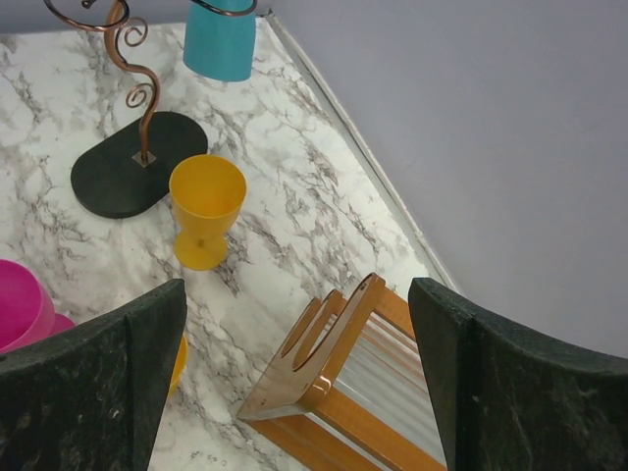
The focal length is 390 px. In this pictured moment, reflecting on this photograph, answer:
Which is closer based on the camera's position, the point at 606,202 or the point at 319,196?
the point at 606,202

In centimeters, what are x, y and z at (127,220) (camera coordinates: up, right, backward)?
(2.4, -27.0, -55.0)

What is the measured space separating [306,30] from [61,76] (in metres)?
0.47

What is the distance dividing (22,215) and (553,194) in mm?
707

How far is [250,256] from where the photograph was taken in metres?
0.59

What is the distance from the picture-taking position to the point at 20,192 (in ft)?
1.70

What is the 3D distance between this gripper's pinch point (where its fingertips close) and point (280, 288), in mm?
437

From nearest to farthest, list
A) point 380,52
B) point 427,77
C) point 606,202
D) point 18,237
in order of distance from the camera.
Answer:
1. point 606,202
2. point 18,237
3. point 427,77
4. point 380,52

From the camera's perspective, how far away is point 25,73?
0.60m

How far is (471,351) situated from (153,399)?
92 mm

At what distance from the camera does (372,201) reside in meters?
0.71

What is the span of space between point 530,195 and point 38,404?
0.59m

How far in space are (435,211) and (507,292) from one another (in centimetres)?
18.0

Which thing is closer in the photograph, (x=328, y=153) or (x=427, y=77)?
(x=427, y=77)

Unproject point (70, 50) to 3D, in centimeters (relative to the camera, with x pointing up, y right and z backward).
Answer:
(31.5, -41.5, -64.4)

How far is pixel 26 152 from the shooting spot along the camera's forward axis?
54.6 centimetres

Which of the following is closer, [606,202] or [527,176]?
[606,202]

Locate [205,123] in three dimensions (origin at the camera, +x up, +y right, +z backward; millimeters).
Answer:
(198, -191, -668)

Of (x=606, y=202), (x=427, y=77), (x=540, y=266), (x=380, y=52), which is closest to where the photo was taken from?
(x=606, y=202)

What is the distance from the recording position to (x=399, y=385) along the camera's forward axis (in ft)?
0.89

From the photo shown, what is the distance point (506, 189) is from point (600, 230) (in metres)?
0.13

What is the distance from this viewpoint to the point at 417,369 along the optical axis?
282 millimetres

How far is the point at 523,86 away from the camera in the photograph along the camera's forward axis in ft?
1.62

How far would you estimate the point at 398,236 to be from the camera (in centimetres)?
69.6

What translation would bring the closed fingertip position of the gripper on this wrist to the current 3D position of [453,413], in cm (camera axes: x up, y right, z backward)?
(-3.1, 4.5, 4.3)

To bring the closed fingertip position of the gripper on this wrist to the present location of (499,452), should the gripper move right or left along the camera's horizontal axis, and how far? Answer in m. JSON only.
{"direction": "right", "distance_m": 0.046}

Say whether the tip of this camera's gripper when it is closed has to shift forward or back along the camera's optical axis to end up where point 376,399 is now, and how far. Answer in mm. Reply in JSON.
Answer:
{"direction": "forward", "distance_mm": 108}
